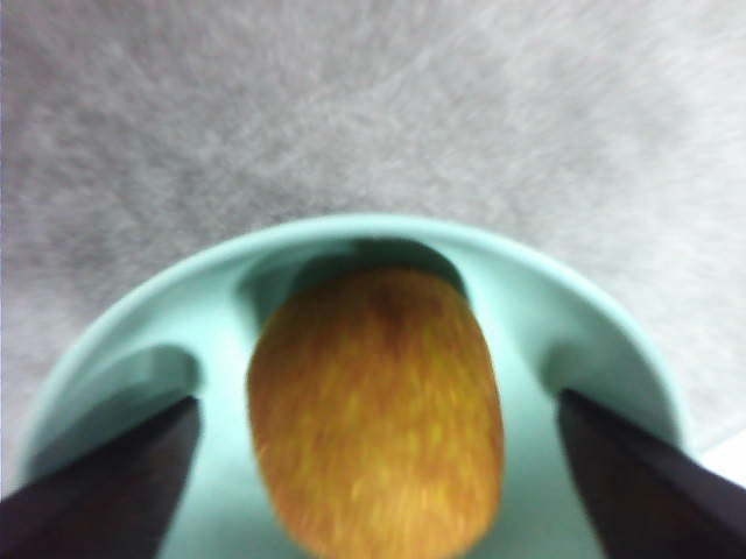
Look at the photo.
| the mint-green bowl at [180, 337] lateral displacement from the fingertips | 43 millimetres left |
